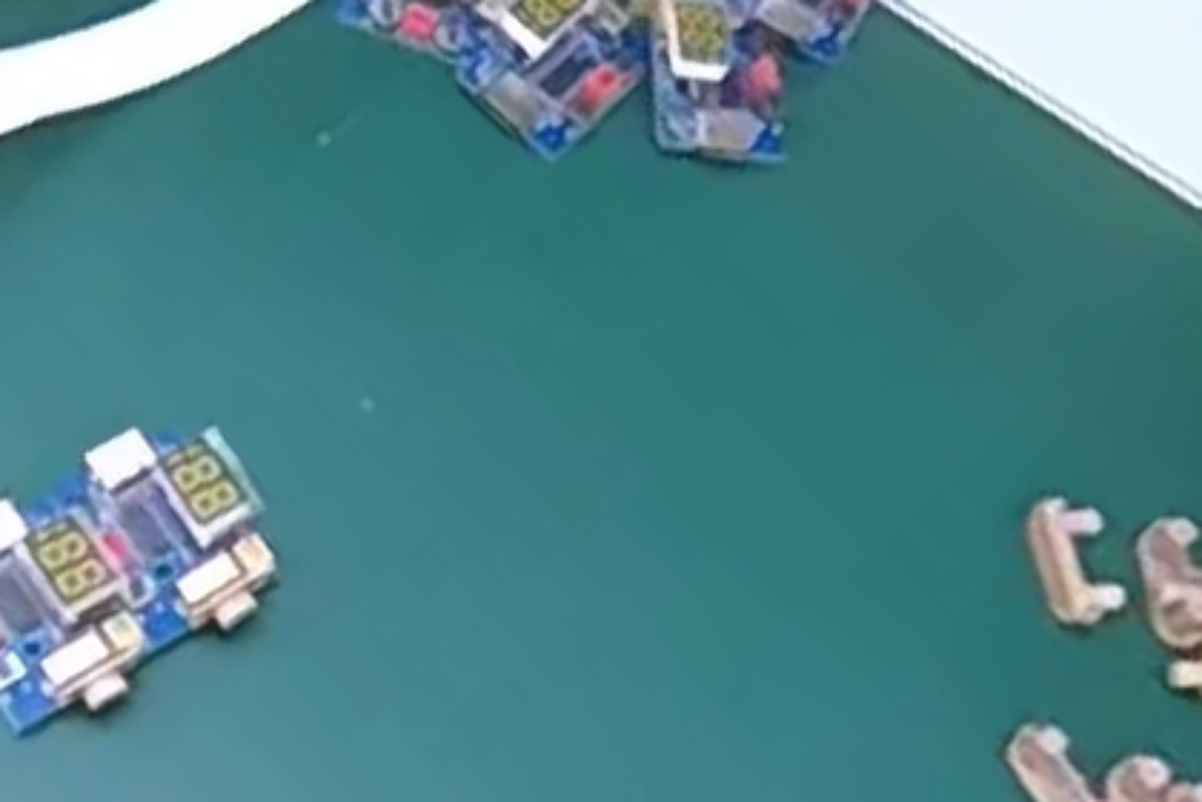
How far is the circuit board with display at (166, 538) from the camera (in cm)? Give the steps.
Opposite edges: (128, 429), (230, 631)
Real size ≈ 3.3 cm
Size in the image = sqrt((230 - 128)^2 + (631 - 429)^2) = 226 px
Focal length ≈ 1960 px
Distance from the camera = focal length * real size / size in the image = 1960 * 3.3 / 226 = 28.6 cm
